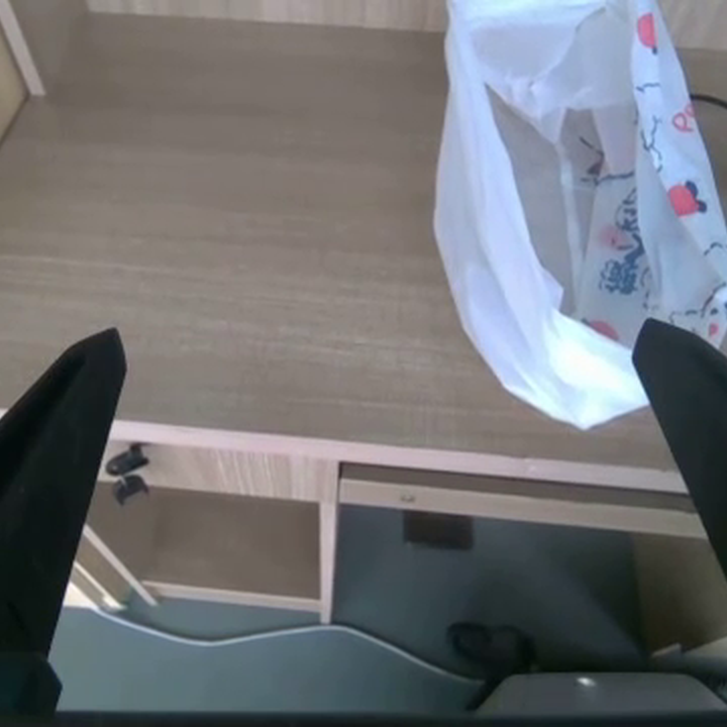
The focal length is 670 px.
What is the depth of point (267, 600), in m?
1.009
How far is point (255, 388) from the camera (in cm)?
44.9
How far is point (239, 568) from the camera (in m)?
0.978
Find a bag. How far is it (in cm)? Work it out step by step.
Location: (582, 231)
Opposite edges: (438, 236), (707, 163)
Apparent span = √((707 - 438)² + (236 - 163)²) = 279 px
Physical span ≈ 19.9 cm
Distance = focal length × physical span / apparent span = 670 × 19.9 / 279 = 47.8 cm
